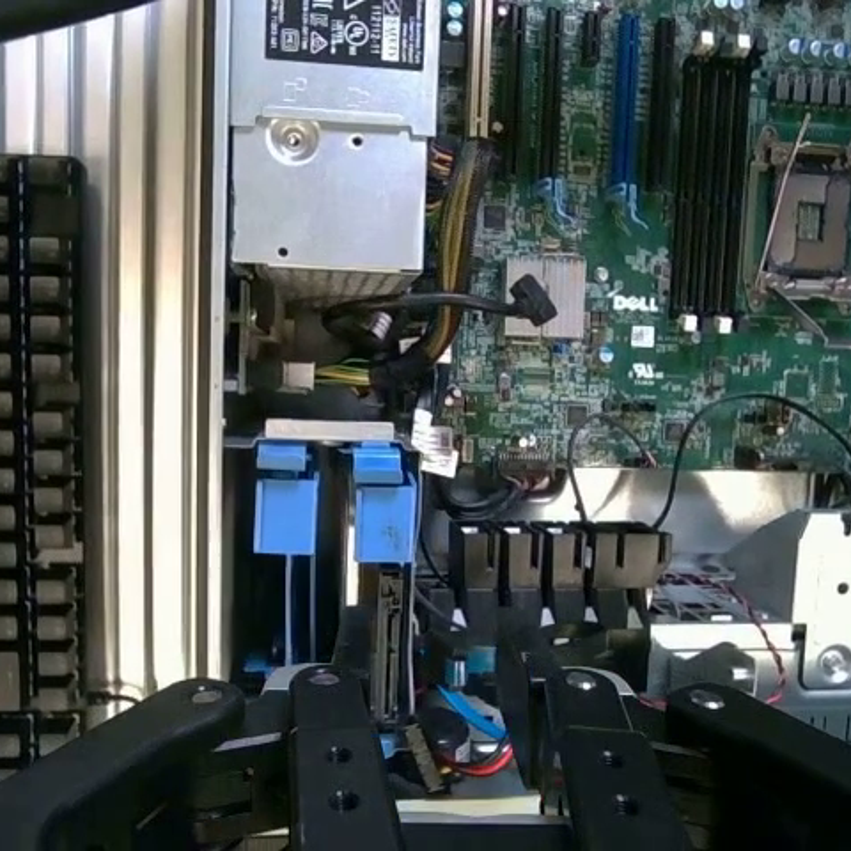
max dimension of the blue bay bracket located at (387, 504) = 42 mm
